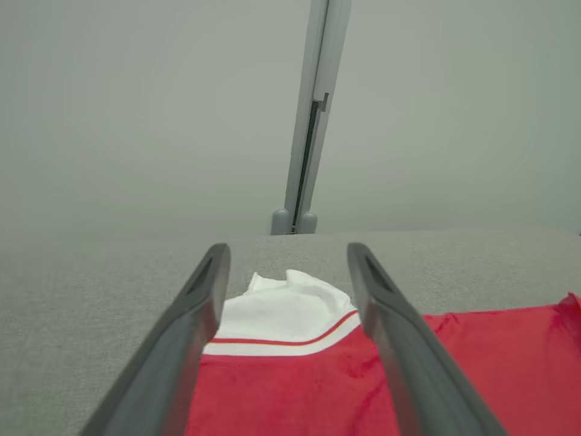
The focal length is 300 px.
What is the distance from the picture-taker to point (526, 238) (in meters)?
0.488

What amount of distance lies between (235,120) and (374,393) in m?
0.520

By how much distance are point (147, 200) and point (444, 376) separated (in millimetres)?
658

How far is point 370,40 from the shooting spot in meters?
0.546

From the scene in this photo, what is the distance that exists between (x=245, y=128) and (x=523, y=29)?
59.9 cm

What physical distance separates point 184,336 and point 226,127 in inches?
22.08

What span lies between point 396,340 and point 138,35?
58.4 cm

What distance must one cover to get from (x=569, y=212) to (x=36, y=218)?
4.768 ft

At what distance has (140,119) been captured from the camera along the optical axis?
1.776 ft

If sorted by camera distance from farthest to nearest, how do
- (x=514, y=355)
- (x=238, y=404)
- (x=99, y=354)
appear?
(x=514, y=355), (x=99, y=354), (x=238, y=404)

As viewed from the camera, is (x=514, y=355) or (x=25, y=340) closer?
(x=25, y=340)

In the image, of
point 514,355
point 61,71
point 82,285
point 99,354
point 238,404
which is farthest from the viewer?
point 61,71

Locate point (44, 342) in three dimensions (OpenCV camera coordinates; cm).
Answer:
(-18.6, 9.4, 21.5)

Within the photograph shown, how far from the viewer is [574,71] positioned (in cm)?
65.9

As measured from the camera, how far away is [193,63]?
0.516 meters

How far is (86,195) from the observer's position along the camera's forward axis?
0.588 m

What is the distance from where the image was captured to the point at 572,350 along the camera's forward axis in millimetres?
249

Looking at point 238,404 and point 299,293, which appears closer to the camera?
point 238,404

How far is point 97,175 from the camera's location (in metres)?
0.573

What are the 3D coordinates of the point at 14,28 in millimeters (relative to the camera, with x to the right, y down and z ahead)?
(-415, -285, 434)

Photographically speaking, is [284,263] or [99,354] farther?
[284,263]

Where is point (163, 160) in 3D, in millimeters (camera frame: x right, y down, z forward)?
(-249, -113, 587)

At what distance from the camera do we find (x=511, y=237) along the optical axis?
483 millimetres
